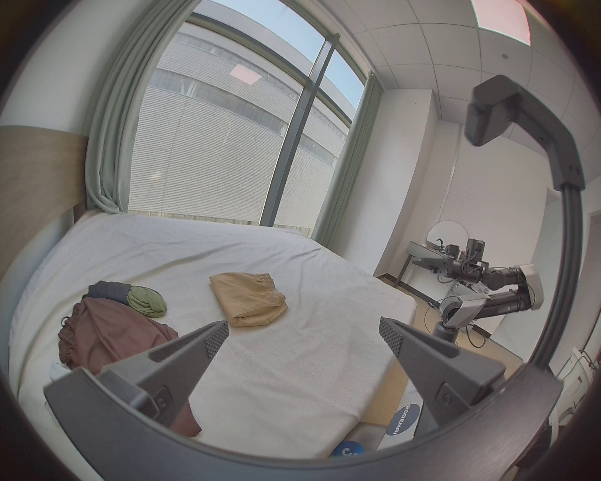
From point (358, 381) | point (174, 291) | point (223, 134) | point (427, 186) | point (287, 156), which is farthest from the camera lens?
point (427, 186)

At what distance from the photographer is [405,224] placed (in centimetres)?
222.8

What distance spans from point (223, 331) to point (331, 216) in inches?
84.98

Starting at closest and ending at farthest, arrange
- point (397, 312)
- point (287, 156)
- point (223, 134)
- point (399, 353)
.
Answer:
point (399, 353) → point (397, 312) → point (223, 134) → point (287, 156)

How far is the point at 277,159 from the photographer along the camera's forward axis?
5.181ft

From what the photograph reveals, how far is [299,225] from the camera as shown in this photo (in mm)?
2028

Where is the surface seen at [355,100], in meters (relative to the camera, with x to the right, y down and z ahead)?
(0.796, -2.039, 1.837)

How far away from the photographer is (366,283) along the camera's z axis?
1.072m

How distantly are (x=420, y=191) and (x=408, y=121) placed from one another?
3.625ft

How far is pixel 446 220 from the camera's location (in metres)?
1.994

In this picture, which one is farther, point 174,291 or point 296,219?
point 296,219

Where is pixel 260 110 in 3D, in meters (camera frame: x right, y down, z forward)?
(-0.367, -1.200, 1.221)

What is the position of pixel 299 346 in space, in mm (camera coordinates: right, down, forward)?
(-3, 327, 447)

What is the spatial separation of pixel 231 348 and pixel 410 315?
964mm

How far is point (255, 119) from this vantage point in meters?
1.238

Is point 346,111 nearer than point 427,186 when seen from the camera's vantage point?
Yes

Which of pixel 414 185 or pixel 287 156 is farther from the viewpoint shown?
pixel 414 185

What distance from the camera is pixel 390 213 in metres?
1.918

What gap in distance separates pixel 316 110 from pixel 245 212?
1.388 m

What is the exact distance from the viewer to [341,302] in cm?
75.2

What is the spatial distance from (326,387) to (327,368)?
6.5cm

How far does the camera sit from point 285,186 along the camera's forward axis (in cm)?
166.3

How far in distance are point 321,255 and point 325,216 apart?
86.0cm
